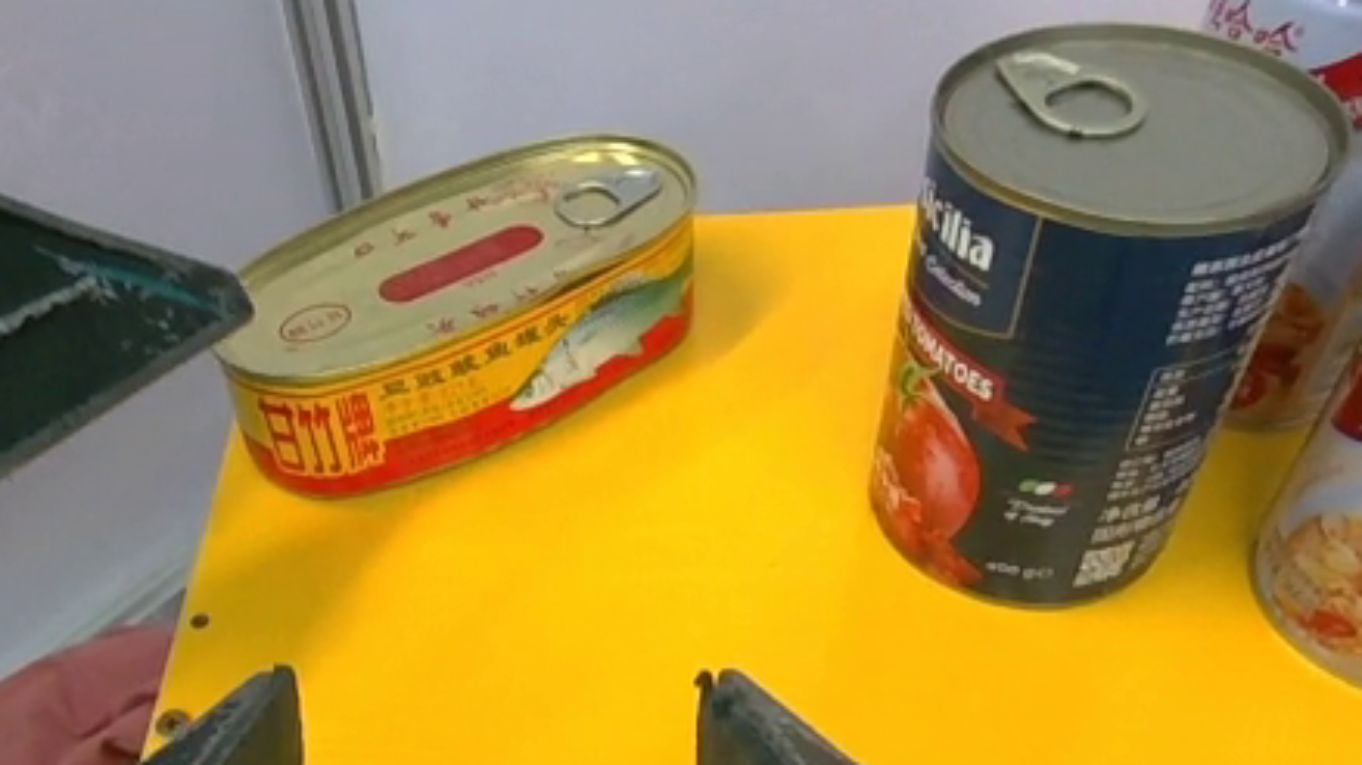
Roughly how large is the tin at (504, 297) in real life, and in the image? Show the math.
Actual size ≈ 13.3 cm
Edges: (235, 399), (692, 227)
Size in pixels = √((692 - 235)² + (399 - 227)²) = 488 px
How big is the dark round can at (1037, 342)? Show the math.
Actual size ≈ 12.6 cm
Edges: (930, 574), (1184, 30)
Size in pixels = √((1184 - 930)² + (574 - 30)²) = 600 px
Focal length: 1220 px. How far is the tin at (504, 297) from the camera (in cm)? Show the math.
Distance = focal length · actual size / size in pixels = 1220 · 13.3 / 488 = 33.2 cm
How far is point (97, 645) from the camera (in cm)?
68.0
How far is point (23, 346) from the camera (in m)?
0.241
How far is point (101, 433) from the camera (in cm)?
78.3
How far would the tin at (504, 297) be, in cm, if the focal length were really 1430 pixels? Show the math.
Distance = focal length · actual size / size in pixels = 1430 · 13.3 / 488 = 39.0 cm
